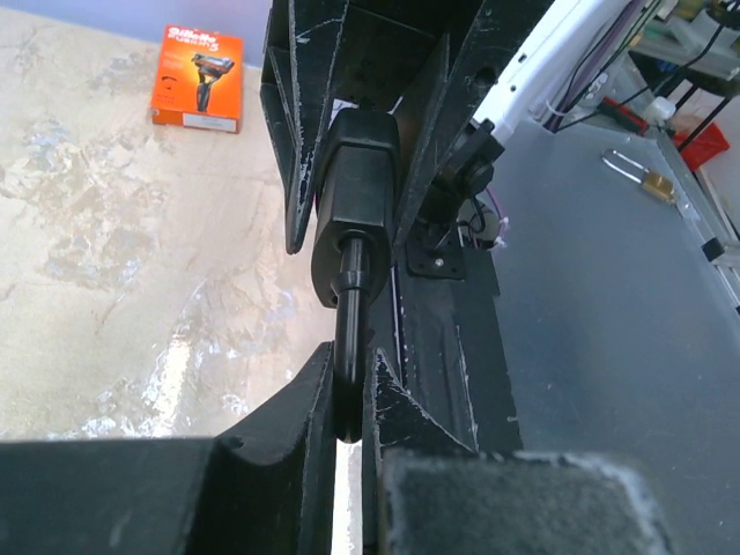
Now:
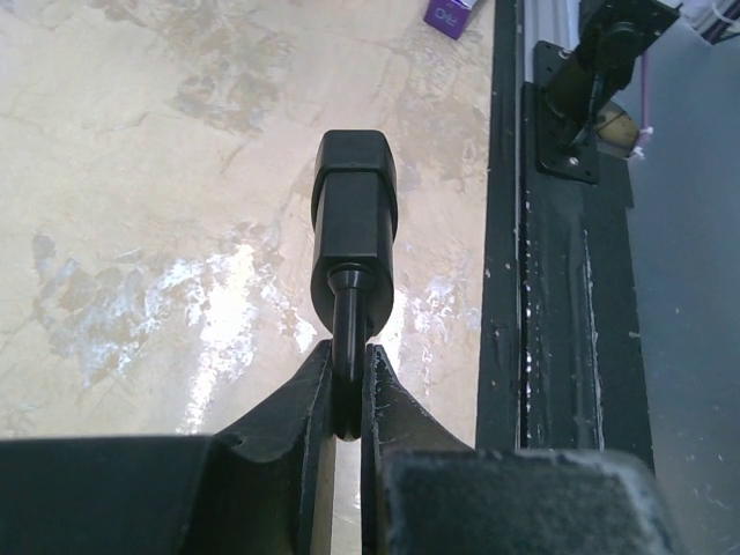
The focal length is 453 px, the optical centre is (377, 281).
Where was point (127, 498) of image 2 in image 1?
on the gripper
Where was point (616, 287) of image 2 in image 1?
[491, 375]
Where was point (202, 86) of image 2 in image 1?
[74, 247]
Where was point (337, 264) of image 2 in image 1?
moved
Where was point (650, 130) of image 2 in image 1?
[506, 219]
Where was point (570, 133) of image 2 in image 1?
[434, 236]
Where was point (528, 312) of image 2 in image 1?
hidden
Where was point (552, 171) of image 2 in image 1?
[421, 274]
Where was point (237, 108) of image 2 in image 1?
[111, 264]
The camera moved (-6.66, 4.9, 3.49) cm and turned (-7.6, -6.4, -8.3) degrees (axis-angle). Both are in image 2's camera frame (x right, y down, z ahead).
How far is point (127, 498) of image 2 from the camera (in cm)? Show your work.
Match in image 1: it moves with the camera, so can't triangulate
Estimated depth ≈ 3.1 cm
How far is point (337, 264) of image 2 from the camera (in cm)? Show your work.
Match in image 1: it moved, so can't triangulate
Estimated depth ≈ 12.3 cm
